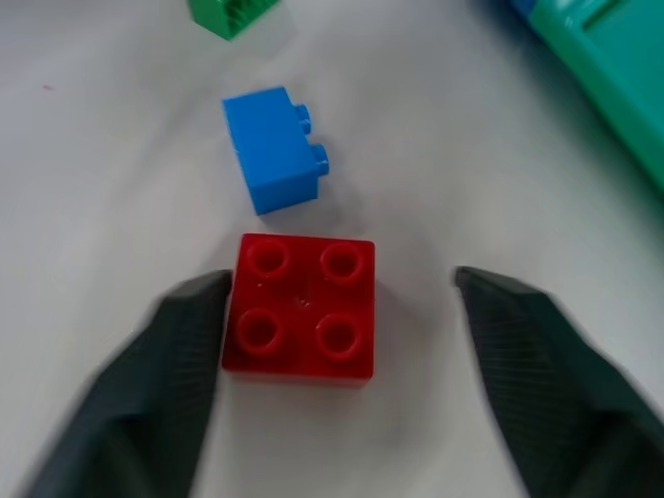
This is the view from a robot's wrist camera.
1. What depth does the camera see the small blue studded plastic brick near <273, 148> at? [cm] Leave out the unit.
11.2
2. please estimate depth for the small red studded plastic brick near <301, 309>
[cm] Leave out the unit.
9.1
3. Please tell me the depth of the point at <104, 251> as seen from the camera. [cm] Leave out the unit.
11.6
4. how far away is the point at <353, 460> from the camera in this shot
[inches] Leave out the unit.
3.7
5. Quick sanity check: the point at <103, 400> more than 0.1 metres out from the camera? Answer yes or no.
no
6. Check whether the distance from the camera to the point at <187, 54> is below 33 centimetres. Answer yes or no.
yes
